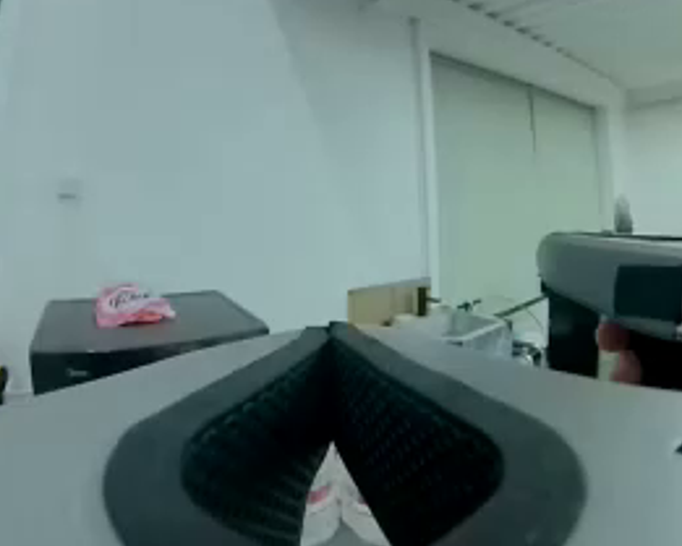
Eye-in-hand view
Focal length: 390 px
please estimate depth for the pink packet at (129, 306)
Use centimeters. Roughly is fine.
113cm
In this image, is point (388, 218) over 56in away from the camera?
yes
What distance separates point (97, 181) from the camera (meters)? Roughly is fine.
1.45m
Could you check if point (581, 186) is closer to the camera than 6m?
yes
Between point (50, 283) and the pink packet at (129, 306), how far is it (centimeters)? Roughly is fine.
61cm
